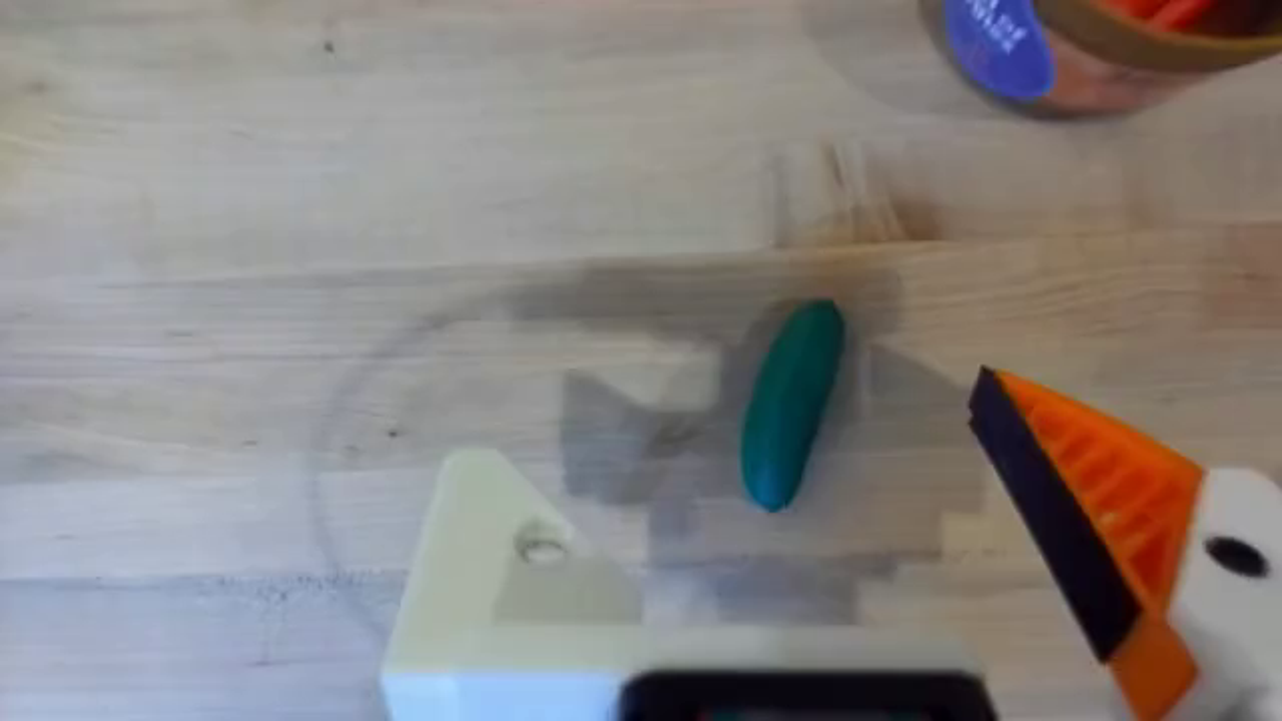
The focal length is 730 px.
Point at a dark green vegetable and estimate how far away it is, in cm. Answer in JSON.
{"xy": [790, 401], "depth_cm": 29.2}
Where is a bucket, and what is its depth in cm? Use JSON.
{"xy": [1092, 59], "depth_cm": 24.8}
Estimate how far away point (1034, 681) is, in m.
0.323
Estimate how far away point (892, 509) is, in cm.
32.4
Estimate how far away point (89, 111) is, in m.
0.343
